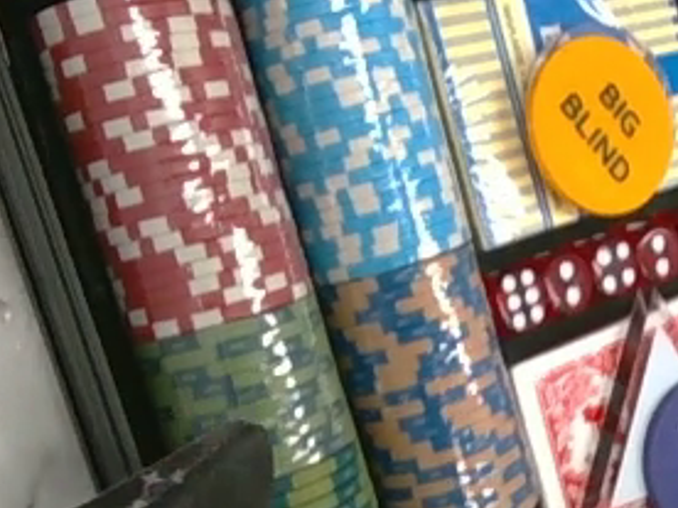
What depth does the camera see pixel (38, 126) at? (Unit: millimeters)
Answer:
~233mm
What depth does the camera see pixel (40, 374) at? (Unit: millimeters)
Answer:
~254mm
Now determine: pixel (556, 217) or pixel (200, 303), which is farther from the camera?
Answer:
Pixel (556, 217)
From this vantage point, how far off is pixel (531, 494)? (Unit: millimeters)
Answer:
~254mm
Could you check which is nearer to the camera, pixel (151, 349) or pixel (595, 396)?
Answer:
Pixel (151, 349)
If you stretched a string from pixel (38, 126) straight to pixel (556, 217), how long would it be? (Unit: millimeters)
Answer:
~129mm
I'd like to know the distance between pixel (151, 349) and pixel (200, 303). (Unit: millimeters)
Answer:
~15mm
